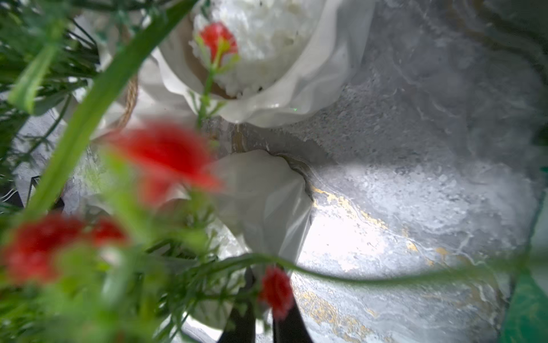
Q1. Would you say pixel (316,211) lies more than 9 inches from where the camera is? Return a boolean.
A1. False

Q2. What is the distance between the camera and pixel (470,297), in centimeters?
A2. Around 12.1 centimeters.

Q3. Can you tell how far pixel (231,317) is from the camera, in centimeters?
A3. The depth is 6.4 centimeters.

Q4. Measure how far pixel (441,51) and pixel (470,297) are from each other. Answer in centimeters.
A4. Close to 14.0 centimeters.

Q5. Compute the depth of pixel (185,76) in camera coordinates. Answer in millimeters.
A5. 76 millimeters, roughly.

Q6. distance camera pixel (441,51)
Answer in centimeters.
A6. Close to 10.1 centimeters.

